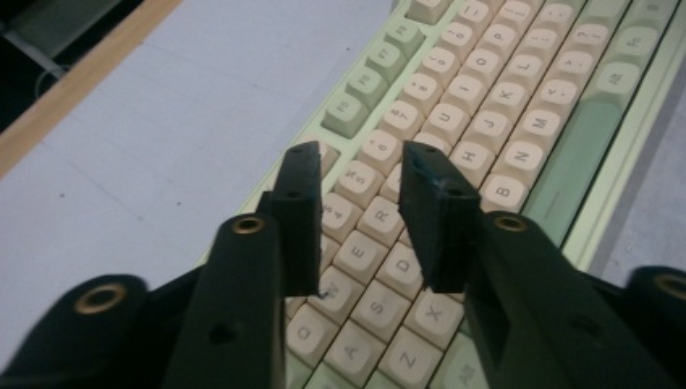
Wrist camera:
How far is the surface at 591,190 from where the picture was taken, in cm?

Depth: 14.2 cm.

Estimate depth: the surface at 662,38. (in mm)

166 mm, roughly.

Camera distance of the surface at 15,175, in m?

About 0.278 m.

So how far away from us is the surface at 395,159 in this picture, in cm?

Roughly 16.1 cm.

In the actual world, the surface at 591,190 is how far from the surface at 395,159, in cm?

roughly 8.1 cm

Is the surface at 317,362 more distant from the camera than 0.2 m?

nope

